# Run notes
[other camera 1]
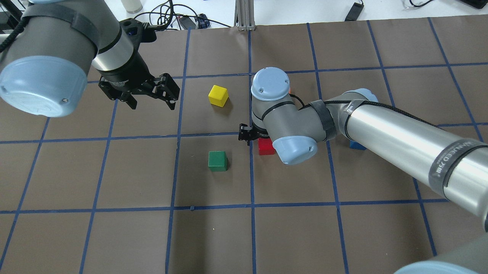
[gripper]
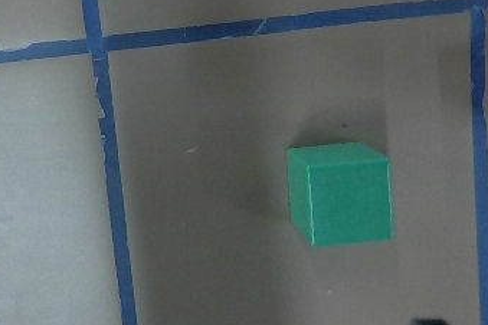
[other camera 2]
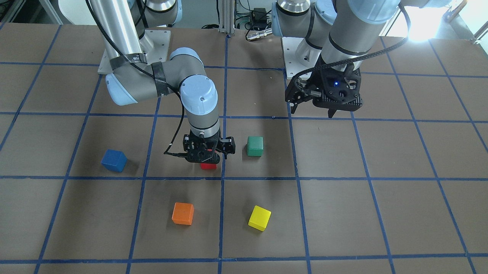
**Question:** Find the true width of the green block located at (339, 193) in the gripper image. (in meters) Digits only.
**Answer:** 0.063

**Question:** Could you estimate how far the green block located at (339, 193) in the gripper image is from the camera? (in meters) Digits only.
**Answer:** 0.381

